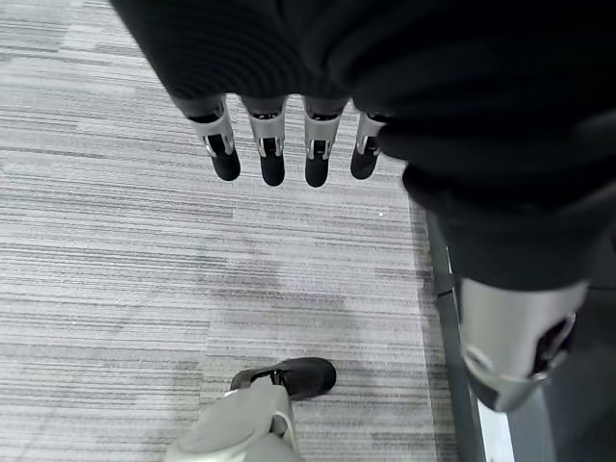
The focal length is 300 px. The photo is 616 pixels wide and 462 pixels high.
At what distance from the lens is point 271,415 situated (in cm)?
28.0

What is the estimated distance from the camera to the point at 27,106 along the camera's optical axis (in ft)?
2.225

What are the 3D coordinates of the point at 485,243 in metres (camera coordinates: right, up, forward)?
(0.031, 0.001, 0.054)

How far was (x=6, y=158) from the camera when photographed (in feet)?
2.060

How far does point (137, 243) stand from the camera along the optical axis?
60.4 centimetres

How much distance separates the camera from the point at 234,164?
177 mm

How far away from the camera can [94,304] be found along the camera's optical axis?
55.8 cm

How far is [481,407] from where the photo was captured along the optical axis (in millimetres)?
447

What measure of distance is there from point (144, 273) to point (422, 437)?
60.6 centimetres

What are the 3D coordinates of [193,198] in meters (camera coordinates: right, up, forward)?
(-0.261, 0.107, 0.653)

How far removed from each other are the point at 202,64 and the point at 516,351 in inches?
3.71

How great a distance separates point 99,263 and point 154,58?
64.1 centimetres

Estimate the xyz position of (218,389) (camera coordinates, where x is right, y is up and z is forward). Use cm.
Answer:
(-17.1, -25.1, 53.6)

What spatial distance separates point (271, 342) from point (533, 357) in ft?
1.795

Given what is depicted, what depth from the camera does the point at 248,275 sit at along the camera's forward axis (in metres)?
0.610

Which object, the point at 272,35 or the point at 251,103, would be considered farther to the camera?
the point at 251,103

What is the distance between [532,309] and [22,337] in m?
0.738

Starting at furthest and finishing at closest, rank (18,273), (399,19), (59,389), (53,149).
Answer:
(53,149) → (18,273) → (59,389) → (399,19)

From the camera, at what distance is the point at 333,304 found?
0.612 m

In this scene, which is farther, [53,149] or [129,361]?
[53,149]

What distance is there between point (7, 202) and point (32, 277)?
17.6cm

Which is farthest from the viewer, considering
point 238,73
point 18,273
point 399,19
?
point 18,273

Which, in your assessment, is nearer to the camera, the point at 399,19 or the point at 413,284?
the point at 399,19
